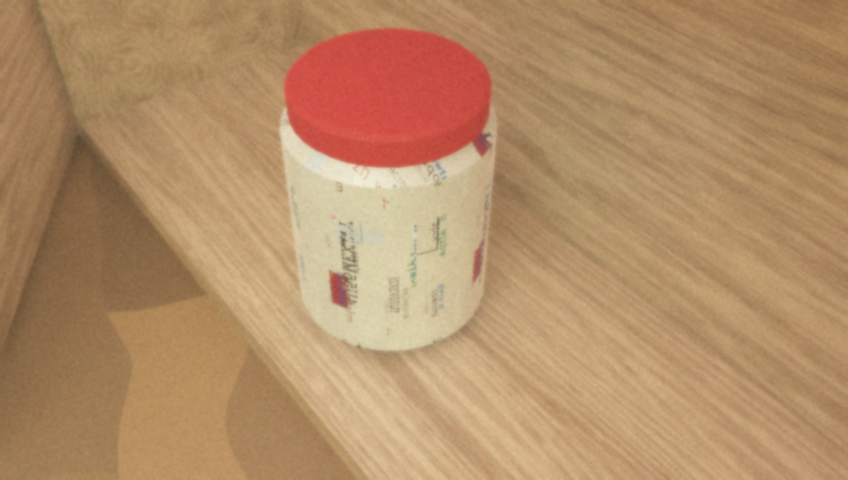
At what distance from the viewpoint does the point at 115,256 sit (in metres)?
0.429

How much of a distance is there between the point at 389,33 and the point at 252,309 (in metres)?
0.143

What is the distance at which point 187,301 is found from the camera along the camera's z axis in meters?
0.407

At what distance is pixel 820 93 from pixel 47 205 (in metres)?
0.378

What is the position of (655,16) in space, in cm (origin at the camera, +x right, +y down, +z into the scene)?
(8.9, -8.6, 31.7)

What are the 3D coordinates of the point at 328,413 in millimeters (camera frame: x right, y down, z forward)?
(-40, 72, 344)

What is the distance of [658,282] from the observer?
380 millimetres

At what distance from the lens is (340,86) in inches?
12.29

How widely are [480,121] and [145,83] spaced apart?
0.281 metres

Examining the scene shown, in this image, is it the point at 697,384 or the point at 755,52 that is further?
the point at 697,384

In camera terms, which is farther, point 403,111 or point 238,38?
point 238,38

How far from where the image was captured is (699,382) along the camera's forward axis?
1.175 feet

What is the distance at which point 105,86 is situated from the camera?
0.491 meters

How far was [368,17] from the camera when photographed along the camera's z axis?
486 millimetres

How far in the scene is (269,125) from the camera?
49.6 centimetres

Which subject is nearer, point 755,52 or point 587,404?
point 755,52

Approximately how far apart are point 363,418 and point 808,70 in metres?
0.213
